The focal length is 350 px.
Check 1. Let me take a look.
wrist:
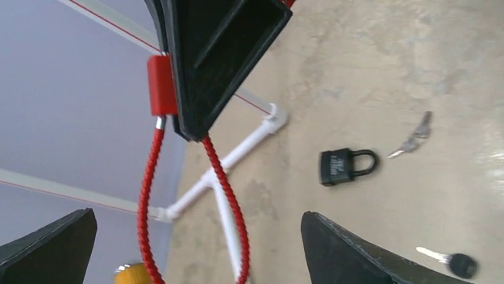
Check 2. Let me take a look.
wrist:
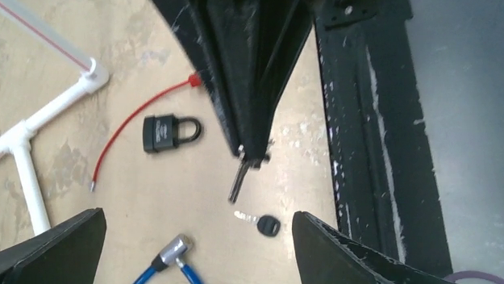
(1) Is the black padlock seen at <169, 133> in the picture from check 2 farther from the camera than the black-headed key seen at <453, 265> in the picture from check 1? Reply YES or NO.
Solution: YES
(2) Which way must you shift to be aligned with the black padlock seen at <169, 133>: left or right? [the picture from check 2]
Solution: left
